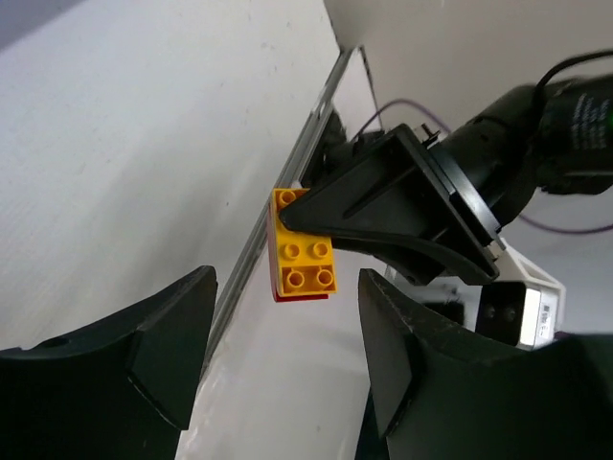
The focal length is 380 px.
how much deeper in the frame is the spot at [266, 33] than the spot at [46, 188]
A: 9.4 inches
B: 3.8 inches
C: 14.9 inches
D: 6.0 inches
=> A: 9.4 inches
distance from camera to the spot at [91, 135]?
A: 11.9 inches
B: 25.7 inches
=> A: 11.9 inches
depth of the spot at [588, 319]
A: 13.6 inches
B: 27.8 inches
C: 115.8 inches
D: 56.7 inches
=> D: 56.7 inches
